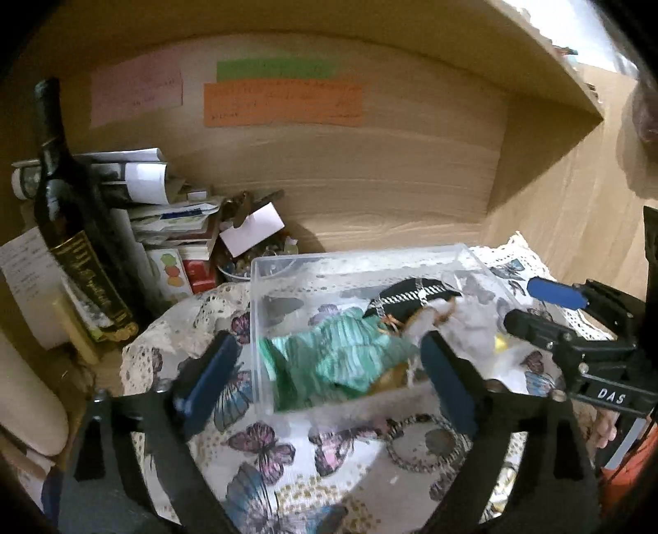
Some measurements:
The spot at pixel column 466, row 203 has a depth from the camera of 439 mm.
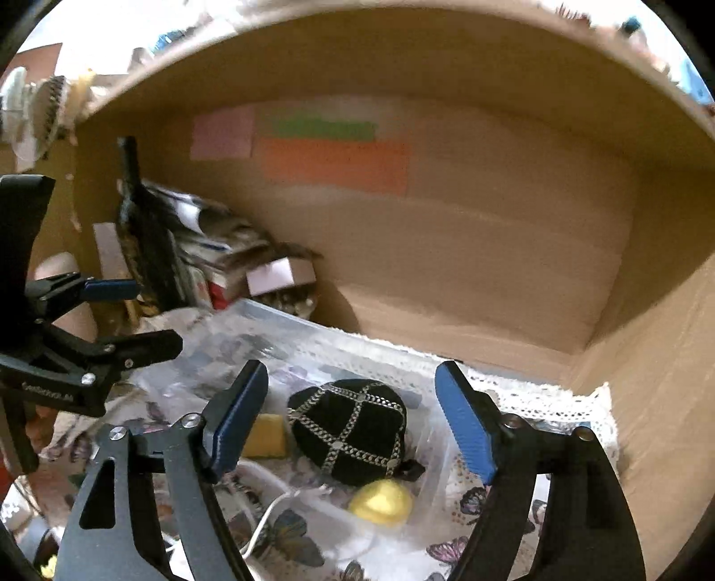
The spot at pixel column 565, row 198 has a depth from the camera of 239 mm.
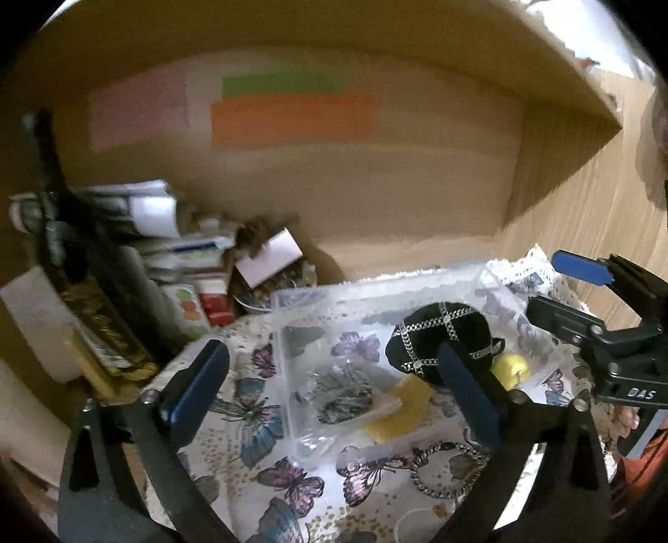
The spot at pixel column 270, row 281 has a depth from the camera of 294 mm.
